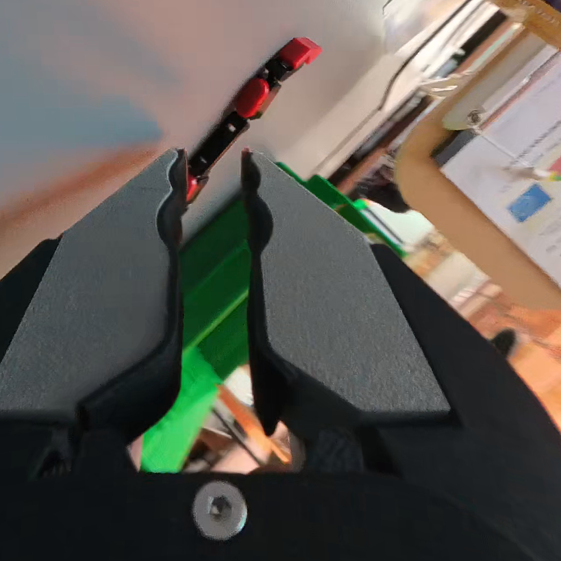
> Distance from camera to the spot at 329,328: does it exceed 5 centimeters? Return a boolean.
True
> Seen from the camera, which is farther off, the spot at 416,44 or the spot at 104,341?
The spot at 416,44
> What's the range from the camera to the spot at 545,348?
519.3 centimeters
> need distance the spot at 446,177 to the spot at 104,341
36.4 centimeters
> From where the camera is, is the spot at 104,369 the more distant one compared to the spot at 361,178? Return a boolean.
False
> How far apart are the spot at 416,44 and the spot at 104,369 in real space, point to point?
37.9 centimeters
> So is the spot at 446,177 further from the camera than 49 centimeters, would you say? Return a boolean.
False
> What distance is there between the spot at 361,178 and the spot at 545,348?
417.6 centimeters
